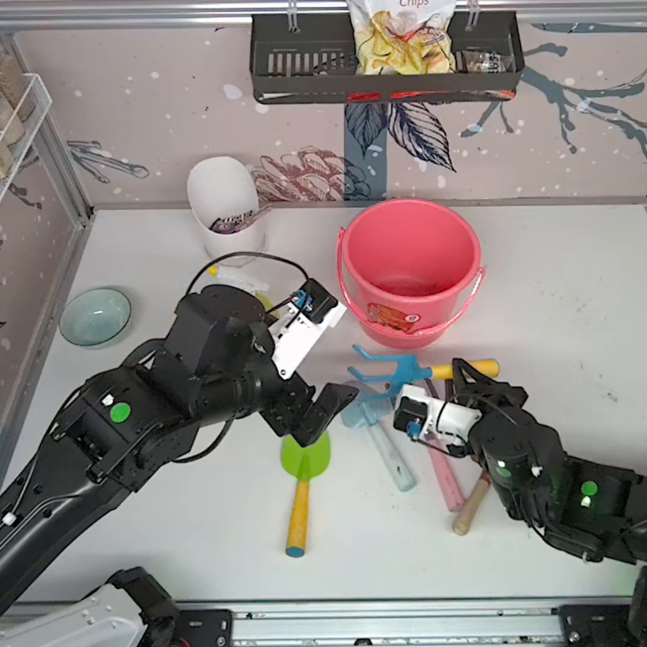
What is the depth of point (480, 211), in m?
1.263
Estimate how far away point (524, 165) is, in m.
1.242
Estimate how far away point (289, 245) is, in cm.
116.7
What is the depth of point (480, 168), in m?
1.238
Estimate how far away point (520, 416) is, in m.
0.593
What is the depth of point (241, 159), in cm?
107.8
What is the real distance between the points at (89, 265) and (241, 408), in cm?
72.3
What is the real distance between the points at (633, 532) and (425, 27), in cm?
67.7
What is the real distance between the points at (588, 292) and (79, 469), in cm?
91.9
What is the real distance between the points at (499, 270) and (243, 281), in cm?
50.0
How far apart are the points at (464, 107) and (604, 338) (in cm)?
48.1
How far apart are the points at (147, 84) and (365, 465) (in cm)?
74.1
